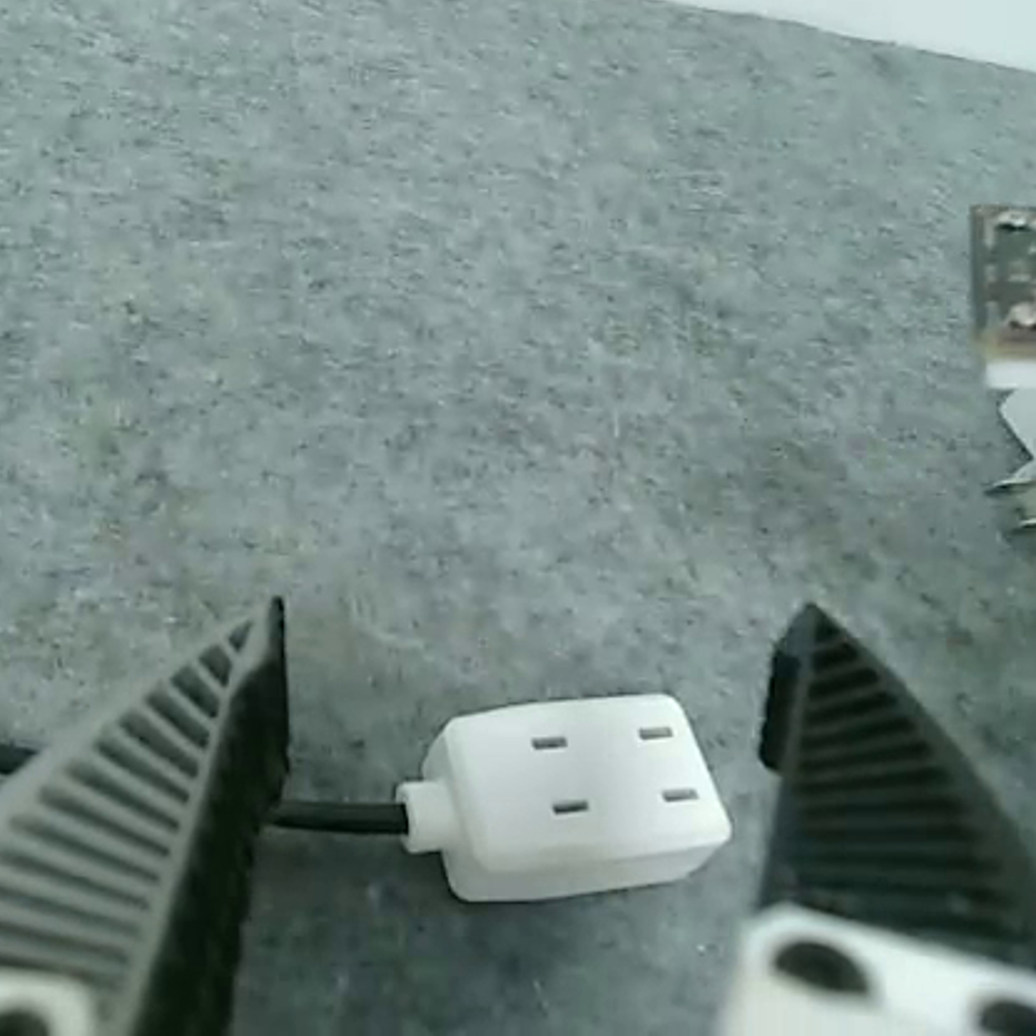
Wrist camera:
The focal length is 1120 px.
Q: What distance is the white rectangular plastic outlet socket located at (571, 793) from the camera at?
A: 19.2 cm
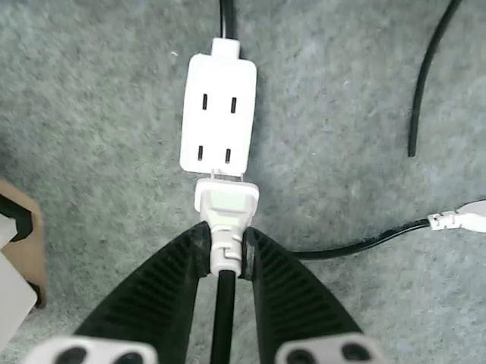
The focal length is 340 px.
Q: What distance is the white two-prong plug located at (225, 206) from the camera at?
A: 13.6 cm
